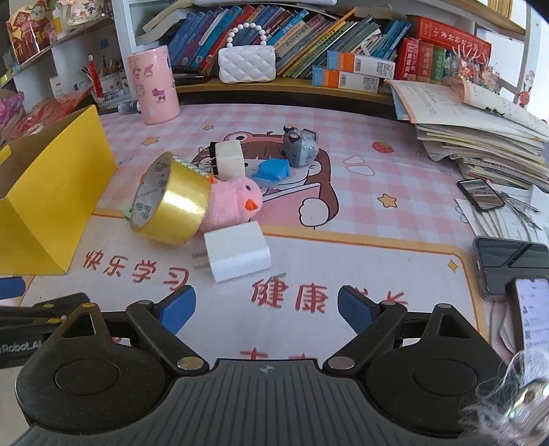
From where the picture was taken, the pink checked desk mat at pixel <360, 192> is about 11.7 inches away.
How much farther the pink cylinder tin at pixel <153, 89> is than the pink chick toy at pixel <237, 201> from the camera: 7.2 inches.
The camera's distance to the white binder clip at pixel <229, 159> comes out to 10.4 inches.
The surface at <308, 40> lies at roughly 17.9 inches from the camera.
